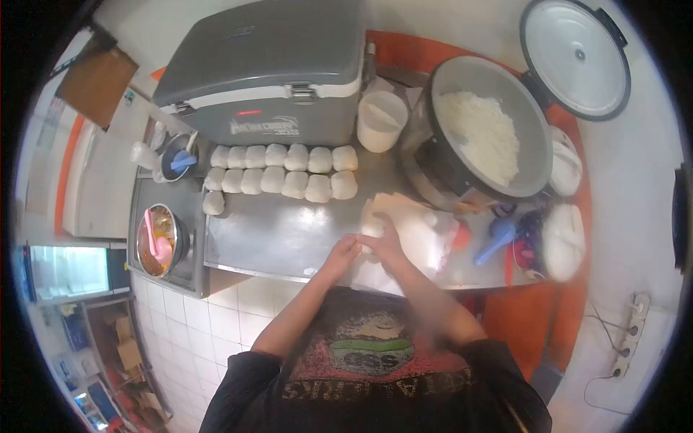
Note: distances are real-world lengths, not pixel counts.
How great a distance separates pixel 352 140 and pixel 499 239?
611 millimetres

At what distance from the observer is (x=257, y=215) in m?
0.652

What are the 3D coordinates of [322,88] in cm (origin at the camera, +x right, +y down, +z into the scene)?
(-5.5, -22.7, 33.9)

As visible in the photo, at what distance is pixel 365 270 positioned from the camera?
621 millimetres

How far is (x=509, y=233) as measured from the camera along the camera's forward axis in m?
0.649

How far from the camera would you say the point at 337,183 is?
64.5 centimetres

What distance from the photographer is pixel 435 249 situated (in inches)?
25.13

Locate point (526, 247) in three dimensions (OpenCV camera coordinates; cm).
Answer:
(59.2, 10.1, 58.0)

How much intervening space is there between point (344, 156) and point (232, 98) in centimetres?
37.7

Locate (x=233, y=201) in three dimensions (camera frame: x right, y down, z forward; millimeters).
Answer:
(-394, -54, 654)

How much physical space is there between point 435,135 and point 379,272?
16.48 inches

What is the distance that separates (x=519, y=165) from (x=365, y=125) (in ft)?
1.491

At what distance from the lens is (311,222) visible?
2.174 ft

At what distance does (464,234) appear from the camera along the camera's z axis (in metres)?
0.651

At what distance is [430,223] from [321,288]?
38.7 cm

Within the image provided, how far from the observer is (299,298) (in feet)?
1.456

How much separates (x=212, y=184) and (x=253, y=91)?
44.9 cm

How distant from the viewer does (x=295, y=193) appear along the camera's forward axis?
0.646 meters
